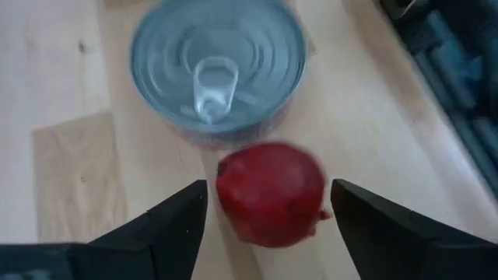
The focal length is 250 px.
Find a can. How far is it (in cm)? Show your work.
Pixel: (246, 31)
Endpoints: (131, 73), (303, 73)
Span in the image = 303 - 131 = 172 px
Actual span ≈ 8.4 cm
Depth = focal length * actual span / span in the image = 250 * 8.4 / 172 = 12.2 cm
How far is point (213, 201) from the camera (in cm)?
13.5
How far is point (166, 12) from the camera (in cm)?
13.2
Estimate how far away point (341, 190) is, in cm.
9.6
